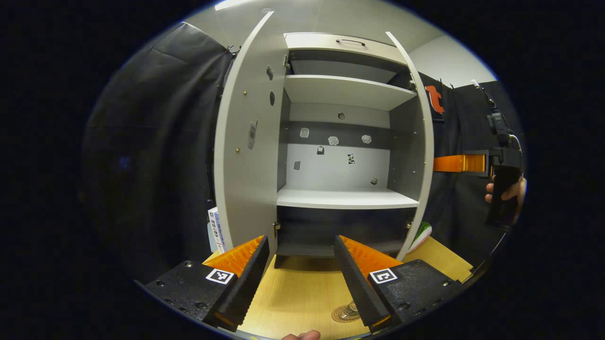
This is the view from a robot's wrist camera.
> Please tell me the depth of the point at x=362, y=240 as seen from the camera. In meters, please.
0.477m or so.
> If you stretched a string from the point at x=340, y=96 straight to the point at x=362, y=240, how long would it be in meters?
0.649m or so.
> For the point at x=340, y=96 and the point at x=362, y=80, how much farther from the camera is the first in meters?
Depth difference is 0.144m.
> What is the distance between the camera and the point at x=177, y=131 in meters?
About 0.471m from the camera.
